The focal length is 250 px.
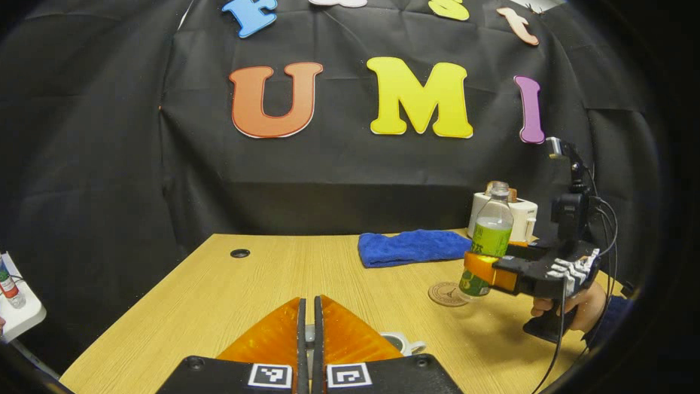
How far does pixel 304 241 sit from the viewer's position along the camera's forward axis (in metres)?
0.65

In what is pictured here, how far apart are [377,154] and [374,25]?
21.53 inches

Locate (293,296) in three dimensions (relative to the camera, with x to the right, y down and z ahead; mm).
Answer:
(-93, 201, 384)

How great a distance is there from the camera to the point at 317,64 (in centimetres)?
67.6

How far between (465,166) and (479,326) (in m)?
0.55

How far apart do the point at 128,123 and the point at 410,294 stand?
2.972ft

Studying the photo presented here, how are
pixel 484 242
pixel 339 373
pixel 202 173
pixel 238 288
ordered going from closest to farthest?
pixel 339 373
pixel 484 242
pixel 238 288
pixel 202 173

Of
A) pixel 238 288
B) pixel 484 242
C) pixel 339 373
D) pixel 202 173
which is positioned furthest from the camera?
pixel 202 173

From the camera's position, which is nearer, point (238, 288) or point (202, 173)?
point (238, 288)

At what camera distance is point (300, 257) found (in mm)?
548

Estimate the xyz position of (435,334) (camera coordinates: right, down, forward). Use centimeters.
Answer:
(13.9, 22.7, 29.0)

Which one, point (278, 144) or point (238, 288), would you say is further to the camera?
point (278, 144)

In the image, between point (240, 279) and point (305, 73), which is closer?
point (240, 279)

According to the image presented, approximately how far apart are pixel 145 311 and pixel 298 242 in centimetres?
44.6

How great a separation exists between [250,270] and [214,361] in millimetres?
446

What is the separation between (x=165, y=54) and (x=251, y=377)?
105.9cm

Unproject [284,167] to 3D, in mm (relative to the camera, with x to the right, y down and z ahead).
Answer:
(-187, -98, 674)

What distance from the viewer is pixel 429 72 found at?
2.191ft

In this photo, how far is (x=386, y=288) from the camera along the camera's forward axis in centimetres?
43.0

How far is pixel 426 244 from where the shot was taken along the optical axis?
1.931 feet

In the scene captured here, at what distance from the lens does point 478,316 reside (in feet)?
1.05

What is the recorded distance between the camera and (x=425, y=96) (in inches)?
26.68

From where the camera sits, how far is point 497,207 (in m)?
0.28
